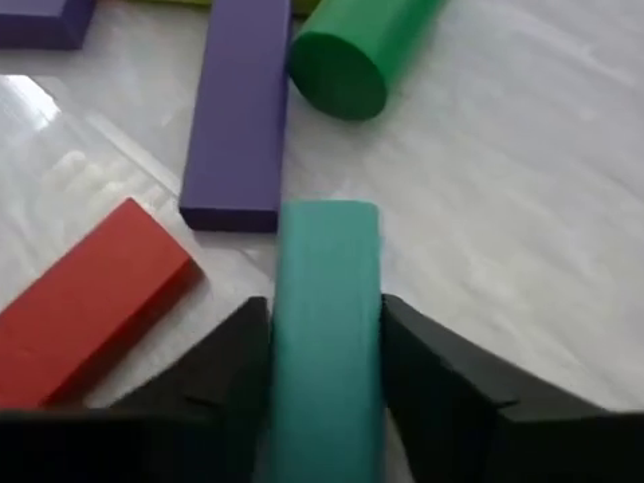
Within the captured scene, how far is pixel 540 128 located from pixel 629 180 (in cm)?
2.7

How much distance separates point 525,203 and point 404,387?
0.214 feet

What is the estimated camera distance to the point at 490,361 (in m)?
0.072

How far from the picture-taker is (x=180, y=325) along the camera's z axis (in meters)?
0.108

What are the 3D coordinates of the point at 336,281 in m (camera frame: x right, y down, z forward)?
(0.003, 0.009, 0.100)

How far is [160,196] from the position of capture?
0.117m

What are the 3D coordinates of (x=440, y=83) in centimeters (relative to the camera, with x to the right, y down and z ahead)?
(3.5, -4.8, 13.5)

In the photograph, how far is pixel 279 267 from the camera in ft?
0.336

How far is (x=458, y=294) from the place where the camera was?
0.114 metres

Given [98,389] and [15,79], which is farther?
[15,79]

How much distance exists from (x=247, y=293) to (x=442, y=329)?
0.050 metres

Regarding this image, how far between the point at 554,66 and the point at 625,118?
25 mm

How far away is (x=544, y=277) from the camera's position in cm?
11.6

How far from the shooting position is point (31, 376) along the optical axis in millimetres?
87

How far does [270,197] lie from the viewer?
0.343ft

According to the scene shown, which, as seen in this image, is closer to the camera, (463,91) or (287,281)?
(287,281)

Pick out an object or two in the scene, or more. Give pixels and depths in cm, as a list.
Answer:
- teal block (324, 322): 9.6 cm
